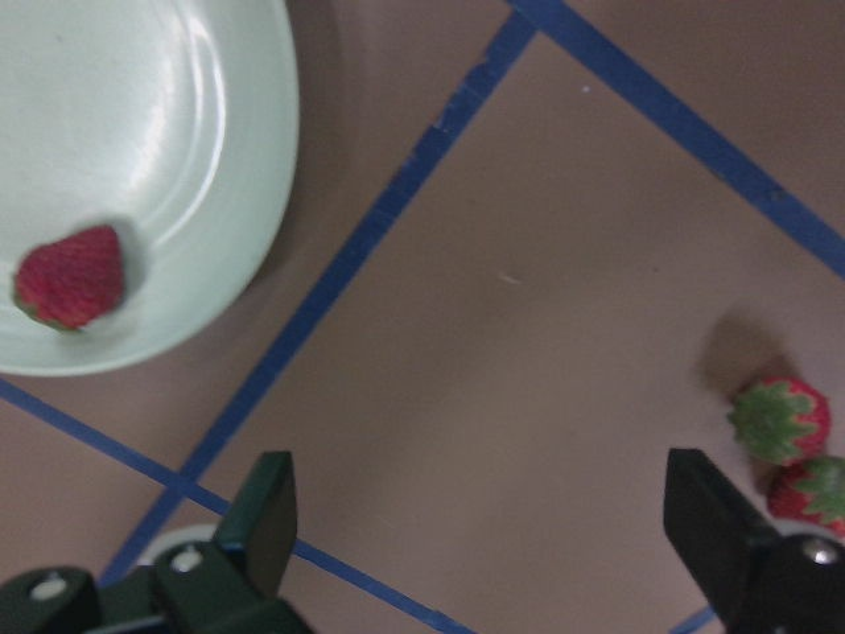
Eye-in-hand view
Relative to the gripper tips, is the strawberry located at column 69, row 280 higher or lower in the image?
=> Higher.
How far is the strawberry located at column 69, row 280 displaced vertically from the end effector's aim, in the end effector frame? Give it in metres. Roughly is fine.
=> Up 0.04 m.
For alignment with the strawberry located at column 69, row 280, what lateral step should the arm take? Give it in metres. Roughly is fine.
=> Left 0.13 m.
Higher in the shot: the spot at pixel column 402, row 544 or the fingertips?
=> The fingertips.
